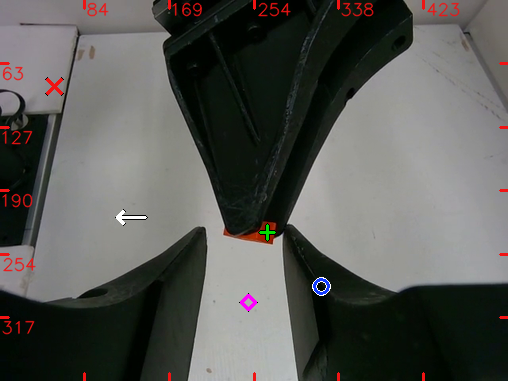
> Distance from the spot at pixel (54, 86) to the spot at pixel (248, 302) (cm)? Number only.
43.9
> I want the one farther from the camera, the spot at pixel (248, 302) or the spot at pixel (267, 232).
spot at pixel (248, 302)
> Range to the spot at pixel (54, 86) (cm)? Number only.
48.2
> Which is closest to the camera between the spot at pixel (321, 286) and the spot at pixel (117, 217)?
spot at pixel (321, 286)
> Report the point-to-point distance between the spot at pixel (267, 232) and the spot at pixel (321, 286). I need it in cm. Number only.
5.4
